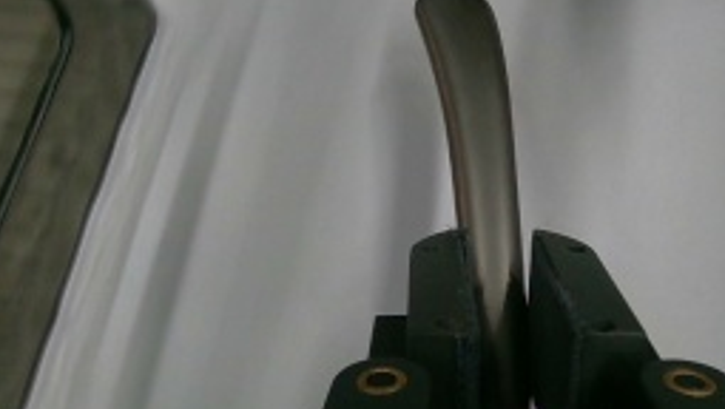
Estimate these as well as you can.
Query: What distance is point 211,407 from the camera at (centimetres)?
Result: 15.9 centimetres, roughly.
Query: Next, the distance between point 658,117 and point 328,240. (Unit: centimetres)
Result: Somewhere around 10.2 centimetres.
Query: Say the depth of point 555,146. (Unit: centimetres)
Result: Maybe 17.5 centimetres.
